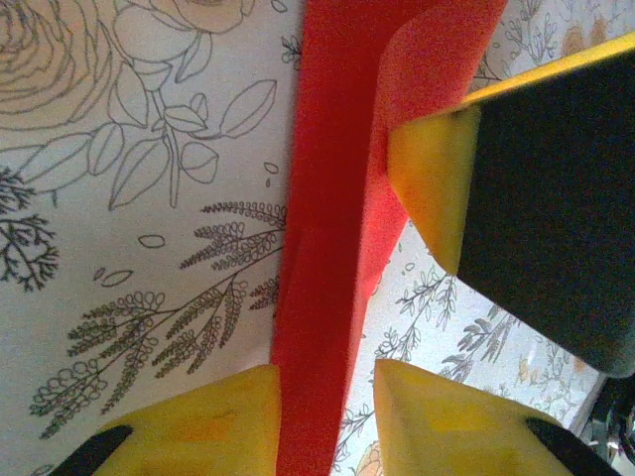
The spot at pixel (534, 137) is six centimetres above the table.
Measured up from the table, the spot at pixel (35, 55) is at zero centimetres.
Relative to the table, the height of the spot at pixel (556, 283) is six centimetres.
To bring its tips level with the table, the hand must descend two centimetres.
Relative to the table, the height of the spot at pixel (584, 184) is seven centimetres.
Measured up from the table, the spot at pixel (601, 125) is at seven centimetres.
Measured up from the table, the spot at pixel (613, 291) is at seven centimetres.
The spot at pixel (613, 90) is seven centimetres above the table.
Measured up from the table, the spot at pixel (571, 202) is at seven centimetres.
